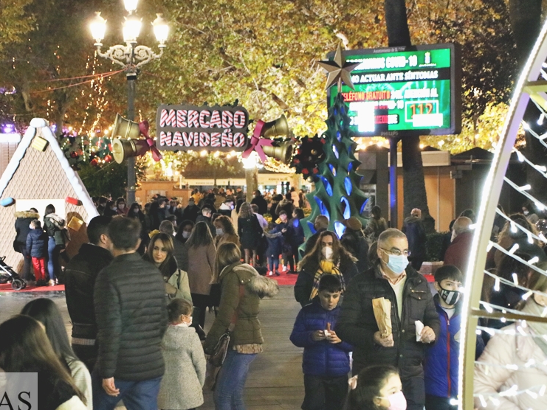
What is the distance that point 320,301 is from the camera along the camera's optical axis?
21.6 feet

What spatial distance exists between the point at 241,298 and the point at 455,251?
3294 mm

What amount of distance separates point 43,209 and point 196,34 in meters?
14.9

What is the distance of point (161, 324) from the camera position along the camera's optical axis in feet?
18.3

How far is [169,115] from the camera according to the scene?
18339 millimetres

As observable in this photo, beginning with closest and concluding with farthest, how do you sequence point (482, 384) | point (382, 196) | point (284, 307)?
point (482, 384) → point (284, 307) → point (382, 196)

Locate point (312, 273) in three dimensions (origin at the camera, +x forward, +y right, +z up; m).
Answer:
(8.16, 0.36, -0.64)

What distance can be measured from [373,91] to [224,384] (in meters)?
13.1

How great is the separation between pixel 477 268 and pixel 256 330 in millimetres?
4338

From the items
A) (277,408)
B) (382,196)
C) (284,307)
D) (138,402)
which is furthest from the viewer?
(382,196)

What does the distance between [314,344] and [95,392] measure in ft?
5.75

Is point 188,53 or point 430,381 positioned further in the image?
point 188,53

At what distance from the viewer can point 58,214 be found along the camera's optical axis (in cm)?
1869

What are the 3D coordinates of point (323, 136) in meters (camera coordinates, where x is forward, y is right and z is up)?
(18.26, 1.04, 1.43)

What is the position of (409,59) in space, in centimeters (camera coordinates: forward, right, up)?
(1849, 284, 305)

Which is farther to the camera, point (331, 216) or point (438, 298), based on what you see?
point (331, 216)

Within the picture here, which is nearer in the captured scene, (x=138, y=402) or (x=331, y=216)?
(x=138, y=402)

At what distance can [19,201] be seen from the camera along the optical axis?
740 inches

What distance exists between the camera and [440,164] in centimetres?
2606

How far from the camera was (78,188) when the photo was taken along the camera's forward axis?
60.4 ft

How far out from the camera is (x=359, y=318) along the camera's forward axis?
5.75 m

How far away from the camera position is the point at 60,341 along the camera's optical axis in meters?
4.40

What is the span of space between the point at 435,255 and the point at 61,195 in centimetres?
835
